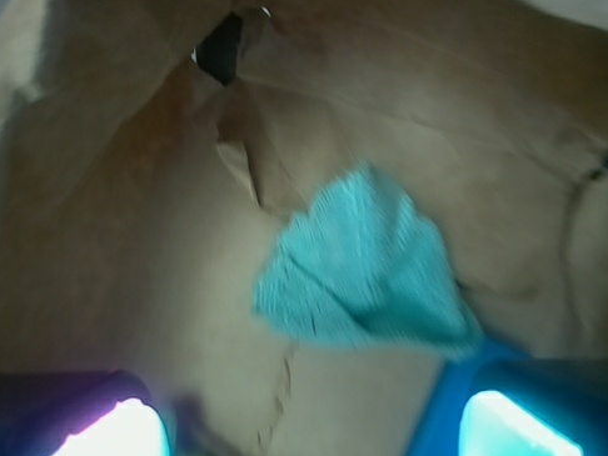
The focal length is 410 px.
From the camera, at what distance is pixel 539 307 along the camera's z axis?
0.157m

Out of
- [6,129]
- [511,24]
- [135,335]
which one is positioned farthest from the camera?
[135,335]

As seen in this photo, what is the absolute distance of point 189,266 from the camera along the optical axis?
0.184 meters

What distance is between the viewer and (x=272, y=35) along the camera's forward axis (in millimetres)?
168

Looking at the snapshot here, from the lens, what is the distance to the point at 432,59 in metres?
0.162

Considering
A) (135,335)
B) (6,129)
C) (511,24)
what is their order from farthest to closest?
1. (135,335)
2. (511,24)
3. (6,129)

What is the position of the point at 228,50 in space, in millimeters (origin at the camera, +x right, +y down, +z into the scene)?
(-32, -75, 175)

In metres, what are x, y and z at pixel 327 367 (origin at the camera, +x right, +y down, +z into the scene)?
(0.010, 0.058, 0.167)

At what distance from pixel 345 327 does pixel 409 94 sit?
10.0 centimetres

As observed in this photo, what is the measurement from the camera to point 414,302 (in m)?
0.152

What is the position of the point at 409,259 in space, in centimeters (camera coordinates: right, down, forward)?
(3.9, 1.1, 15.1)

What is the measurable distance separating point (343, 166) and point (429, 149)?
3.7 centimetres

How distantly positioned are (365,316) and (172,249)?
0.302 ft

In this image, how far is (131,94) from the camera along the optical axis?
0.379 feet

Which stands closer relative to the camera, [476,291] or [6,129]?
[6,129]

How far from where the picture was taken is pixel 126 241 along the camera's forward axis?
7.00 inches

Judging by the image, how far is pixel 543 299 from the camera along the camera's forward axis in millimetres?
157

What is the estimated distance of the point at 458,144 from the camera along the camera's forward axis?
6.88 inches

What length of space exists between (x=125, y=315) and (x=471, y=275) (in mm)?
148

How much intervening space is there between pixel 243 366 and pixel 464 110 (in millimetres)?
142

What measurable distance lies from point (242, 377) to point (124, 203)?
0.294 ft

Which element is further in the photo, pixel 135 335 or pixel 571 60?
pixel 135 335

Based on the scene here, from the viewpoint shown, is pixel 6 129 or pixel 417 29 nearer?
pixel 6 129
